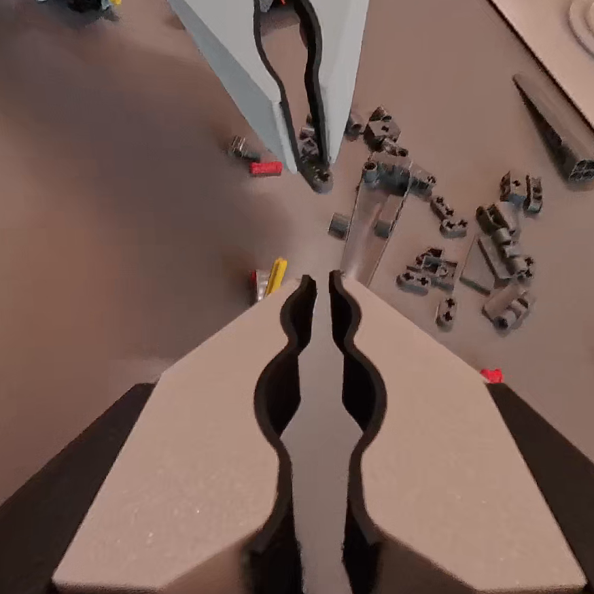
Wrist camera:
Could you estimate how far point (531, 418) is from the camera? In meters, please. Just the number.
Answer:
0.085
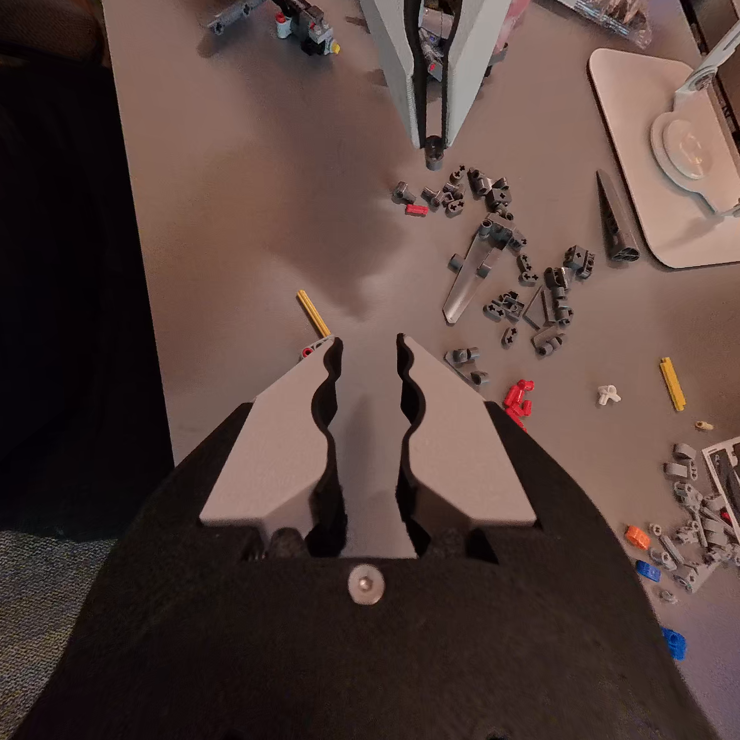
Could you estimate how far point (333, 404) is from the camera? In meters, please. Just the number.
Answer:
0.111
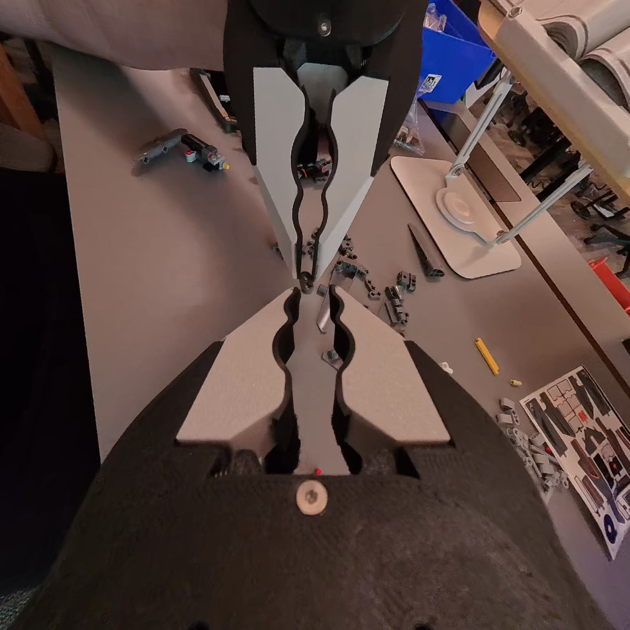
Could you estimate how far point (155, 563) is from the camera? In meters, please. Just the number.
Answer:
0.041
